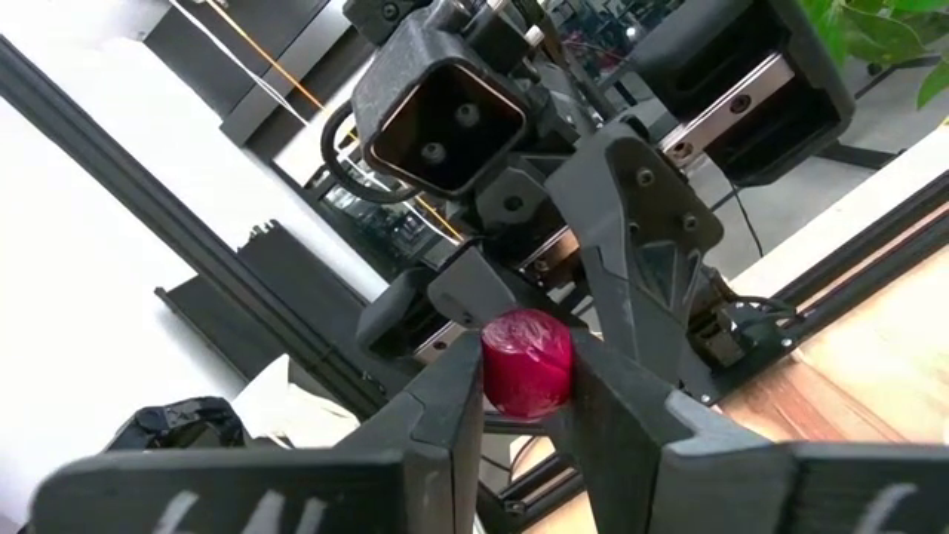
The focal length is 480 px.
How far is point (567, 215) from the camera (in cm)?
14.9
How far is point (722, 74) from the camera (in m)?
0.148
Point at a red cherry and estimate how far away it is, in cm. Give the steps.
Position in the image: (525, 338)
Endpoints: (524, 308), (532, 418)
Size in pixels = sqrt((532 - 524)**2 + (418 - 308)**2) = 110 px
Physical size ~ 2.3 cm
Distance from the camera = focal length * physical size / size in pixels = 480 * 2.3 / 110 = 10.0 cm
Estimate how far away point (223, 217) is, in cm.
323.1
